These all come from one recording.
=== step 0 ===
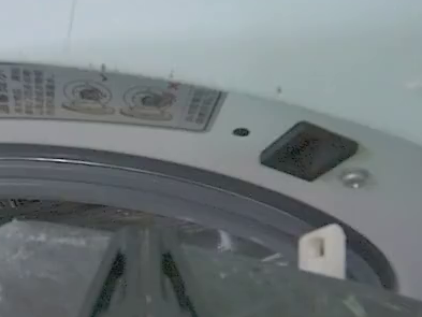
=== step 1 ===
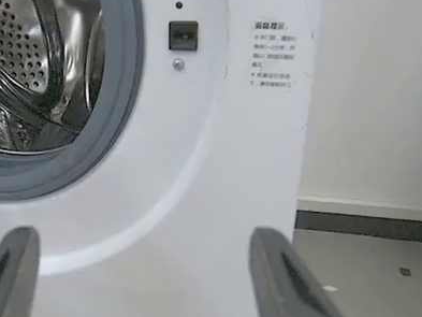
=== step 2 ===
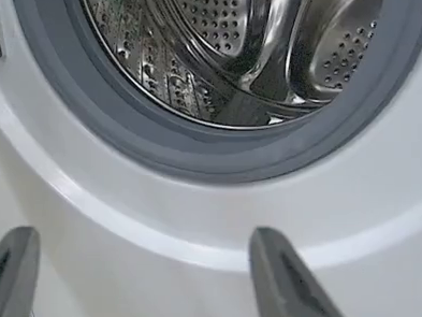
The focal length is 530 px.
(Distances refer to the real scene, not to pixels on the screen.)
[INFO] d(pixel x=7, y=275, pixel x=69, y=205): 453 mm
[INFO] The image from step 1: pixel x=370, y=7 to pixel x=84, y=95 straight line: 453 mm
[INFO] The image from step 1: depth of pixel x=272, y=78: 398 mm
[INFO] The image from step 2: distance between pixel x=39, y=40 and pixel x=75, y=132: 91 mm
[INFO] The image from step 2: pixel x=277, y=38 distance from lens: 780 mm
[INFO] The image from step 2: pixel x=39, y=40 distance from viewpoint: 475 mm
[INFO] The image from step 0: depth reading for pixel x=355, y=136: 165 mm
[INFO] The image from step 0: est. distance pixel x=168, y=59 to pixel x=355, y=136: 74 mm
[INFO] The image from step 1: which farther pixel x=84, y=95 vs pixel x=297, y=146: pixel x=84, y=95
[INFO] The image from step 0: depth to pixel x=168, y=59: 113 mm
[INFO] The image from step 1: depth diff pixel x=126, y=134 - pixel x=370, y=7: -399 mm
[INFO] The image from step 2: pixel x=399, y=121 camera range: 377 mm
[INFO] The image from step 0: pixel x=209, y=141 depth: 171 mm
